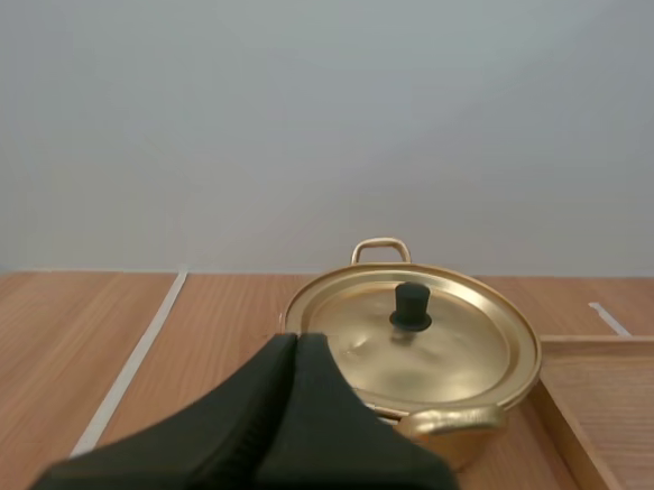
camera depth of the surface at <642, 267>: 0.499 meters
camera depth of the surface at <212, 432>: 0.067 meters
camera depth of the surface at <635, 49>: 0.399 meters
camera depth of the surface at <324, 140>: 0.438 meters
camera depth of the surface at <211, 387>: 0.335 meters
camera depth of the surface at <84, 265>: 0.497 meters
